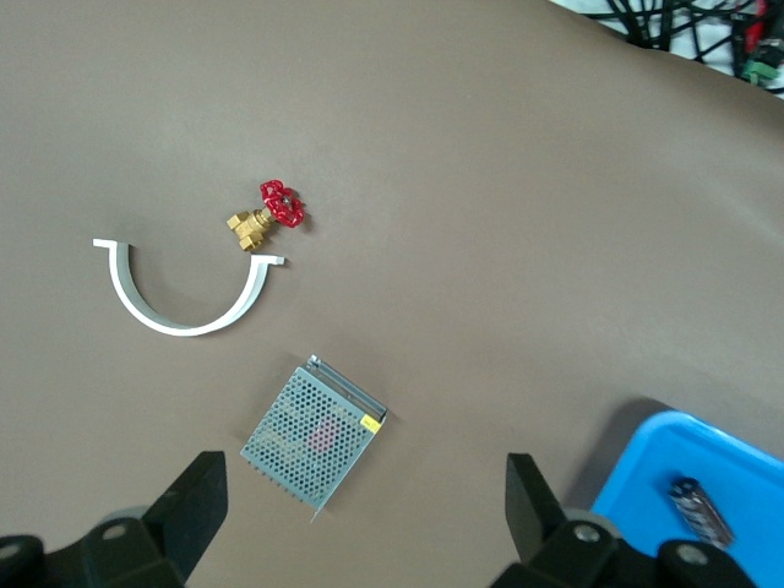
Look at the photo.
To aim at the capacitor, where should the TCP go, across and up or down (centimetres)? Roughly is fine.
30 centimeters right / 16 centimeters down

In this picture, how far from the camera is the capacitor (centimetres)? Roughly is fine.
~45 centimeters

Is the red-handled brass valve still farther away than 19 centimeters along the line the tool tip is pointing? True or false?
True

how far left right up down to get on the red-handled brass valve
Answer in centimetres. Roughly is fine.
11 centimeters left / 12 centimeters up

